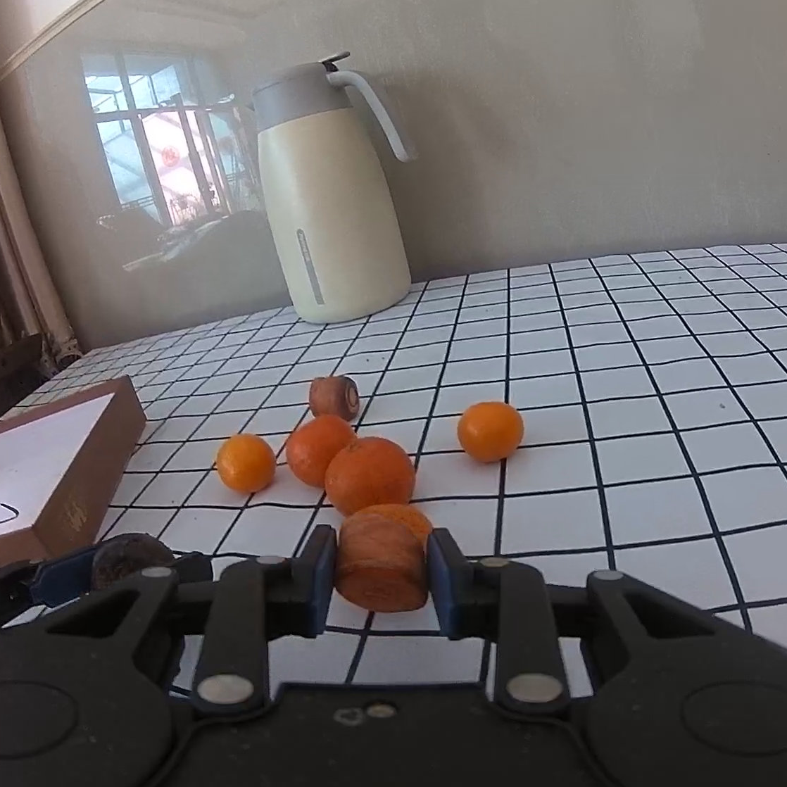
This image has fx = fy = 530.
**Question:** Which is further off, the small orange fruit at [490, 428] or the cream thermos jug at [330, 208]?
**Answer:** The cream thermos jug

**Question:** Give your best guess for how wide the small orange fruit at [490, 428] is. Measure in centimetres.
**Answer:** 3.3 cm

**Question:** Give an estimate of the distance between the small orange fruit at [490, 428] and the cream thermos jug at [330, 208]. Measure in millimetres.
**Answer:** 323 mm

